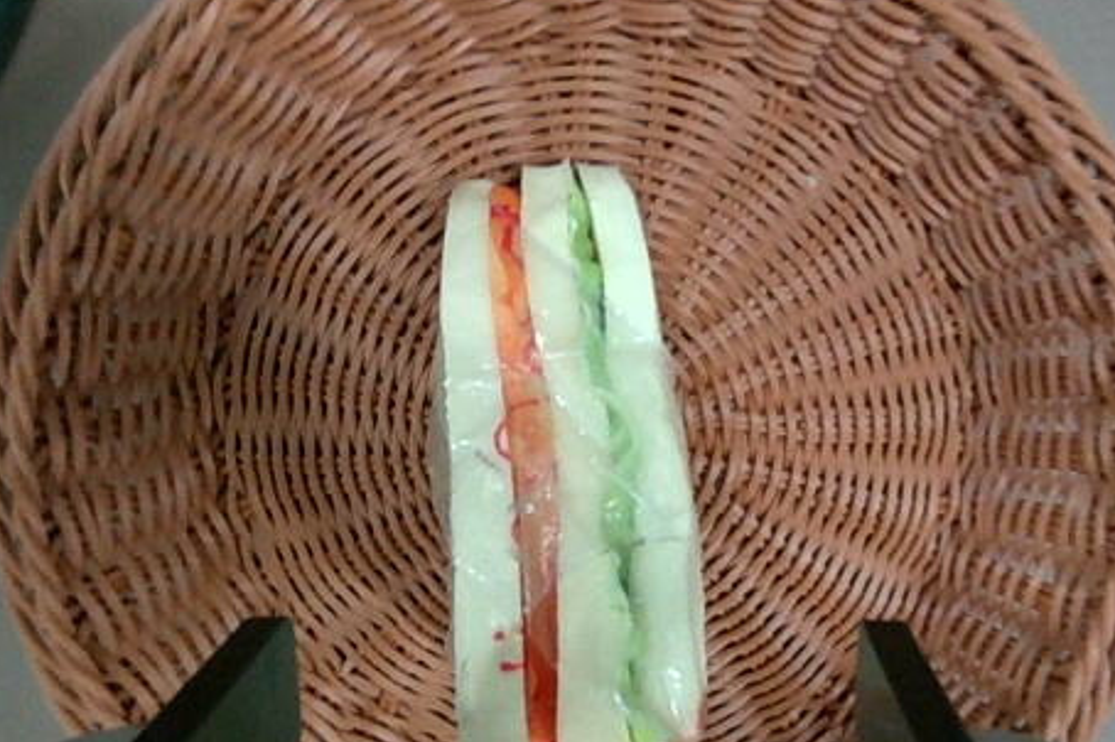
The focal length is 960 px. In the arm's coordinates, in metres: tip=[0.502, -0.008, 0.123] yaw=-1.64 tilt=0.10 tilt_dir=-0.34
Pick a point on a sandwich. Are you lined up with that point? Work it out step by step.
Sandwich: at (563, 512)
Spot straight below the gripper: (587, 606)
Gap right in the picture ≈ -0.005 m
Gap up in the picture ≈ 0.015 m
Picture right, in the arm's axes = (cos(yaw), sin(yaw)) = (cos(-1.64), sin(-1.64)) = (-0.069, -0.998)
Picture up, in the arm's axes = (-sin(yaw), cos(yaw)) = (0.998, -0.069)
Move = gap right * picture right + gap up * picture up = -0.005 * (-0.069, -0.998) + 0.015 * (0.998, -0.069) = (0.015, 0.004) m
Goal = tip + move = (0.502, -0.008) + (0.015, 0.004) = (0.517, -0.004) m
Distance to move = sqrt(0.015^2 + 0.004^2) = 0.016 m
Lined up (within 0.02 m)? 0.016 < 0.02, so yes
